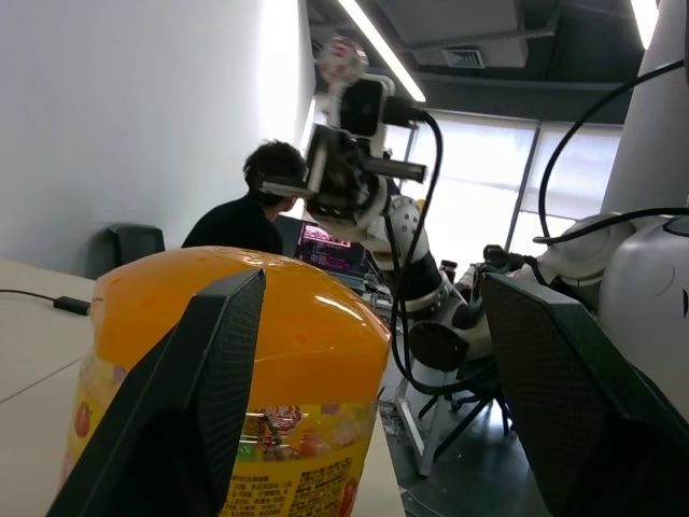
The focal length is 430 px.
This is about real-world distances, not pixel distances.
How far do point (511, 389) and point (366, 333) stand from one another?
0.093m

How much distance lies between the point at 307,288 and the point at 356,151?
0.546 ft

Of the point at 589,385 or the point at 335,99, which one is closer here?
the point at 589,385

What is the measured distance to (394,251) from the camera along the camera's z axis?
0.408m

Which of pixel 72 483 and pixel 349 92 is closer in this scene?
pixel 72 483

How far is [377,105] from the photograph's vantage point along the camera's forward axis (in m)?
0.328

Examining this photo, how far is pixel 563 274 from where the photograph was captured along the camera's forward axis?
1.141 ft

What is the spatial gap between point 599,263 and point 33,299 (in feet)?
2.623

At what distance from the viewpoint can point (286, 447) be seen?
0.494 ft

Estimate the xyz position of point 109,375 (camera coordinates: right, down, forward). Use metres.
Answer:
(-0.086, 0.042, 0.156)

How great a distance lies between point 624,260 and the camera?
27.5 cm

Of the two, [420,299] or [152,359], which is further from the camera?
[420,299]

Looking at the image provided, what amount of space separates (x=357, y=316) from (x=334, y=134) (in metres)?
0.165

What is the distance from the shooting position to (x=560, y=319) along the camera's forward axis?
72mm

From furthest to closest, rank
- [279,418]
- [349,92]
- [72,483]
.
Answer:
[349,92]
[279,418]
[72,483]

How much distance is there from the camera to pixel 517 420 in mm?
84

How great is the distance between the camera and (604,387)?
6.1 centimetres

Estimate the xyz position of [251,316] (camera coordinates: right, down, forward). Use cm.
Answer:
(-2.0, 1.2, 9.3)

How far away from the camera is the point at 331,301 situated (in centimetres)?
17.8

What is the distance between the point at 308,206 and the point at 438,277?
0.585 ft

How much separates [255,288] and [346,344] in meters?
0.075

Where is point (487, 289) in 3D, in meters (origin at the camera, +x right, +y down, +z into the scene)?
(0.036, 0.007, 0.105)

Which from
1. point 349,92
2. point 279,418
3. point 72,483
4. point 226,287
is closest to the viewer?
point 72,483
